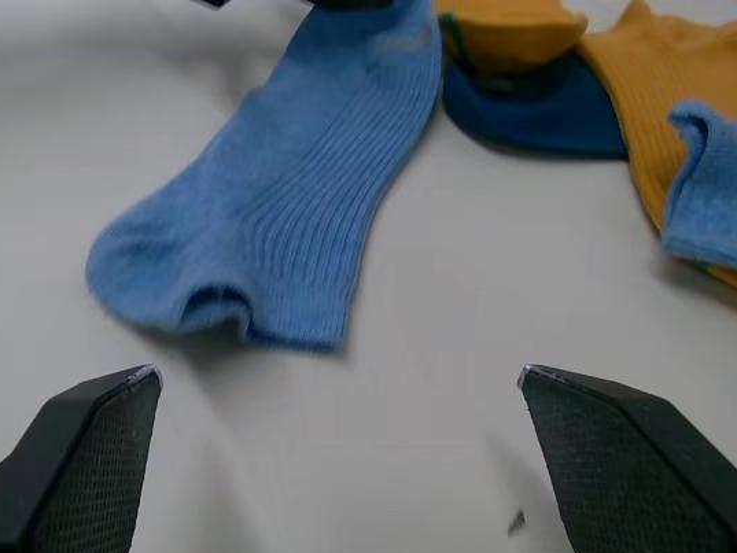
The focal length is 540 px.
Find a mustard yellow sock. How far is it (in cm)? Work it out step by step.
Location: (498, 34)
Opposite edges: (443, 37), (579, 37)
Span in the image = 579 - 443 = 136 px
Actual span: about 5.6 cm
Depth = focal length * actual span / span in the image = 540 * 5.6 / 136 = 22.2 cm
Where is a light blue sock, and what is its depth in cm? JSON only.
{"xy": [251, 239], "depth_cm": 17.5}
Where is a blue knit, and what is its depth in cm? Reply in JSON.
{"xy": [700, 232], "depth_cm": 16.7}
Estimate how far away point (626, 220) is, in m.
0.190
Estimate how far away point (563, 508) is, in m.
0.090
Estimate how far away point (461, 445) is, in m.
0.136
